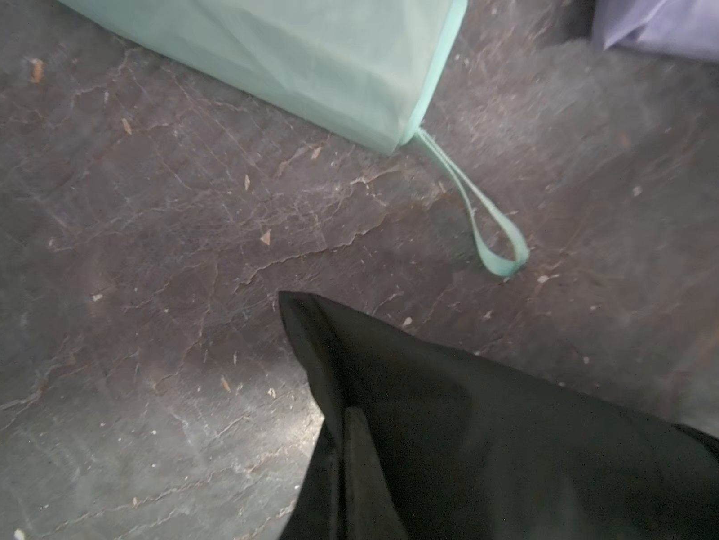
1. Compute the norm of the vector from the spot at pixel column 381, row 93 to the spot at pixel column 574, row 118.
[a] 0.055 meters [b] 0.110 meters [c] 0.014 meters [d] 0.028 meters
[b] 0.110 meters
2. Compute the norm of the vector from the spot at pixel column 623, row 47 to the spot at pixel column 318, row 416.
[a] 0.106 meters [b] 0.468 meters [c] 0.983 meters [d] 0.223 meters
[d] 0.223 meters
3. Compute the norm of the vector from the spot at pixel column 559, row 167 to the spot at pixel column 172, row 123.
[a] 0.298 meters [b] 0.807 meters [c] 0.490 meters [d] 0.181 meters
[d] 0.181 meters
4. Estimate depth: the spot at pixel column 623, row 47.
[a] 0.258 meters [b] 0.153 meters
[b] 0.153 meters
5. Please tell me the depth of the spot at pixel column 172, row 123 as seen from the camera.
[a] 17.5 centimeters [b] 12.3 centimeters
[b] 12.3 centimeters
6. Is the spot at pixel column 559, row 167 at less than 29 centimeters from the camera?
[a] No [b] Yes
[b] Yes
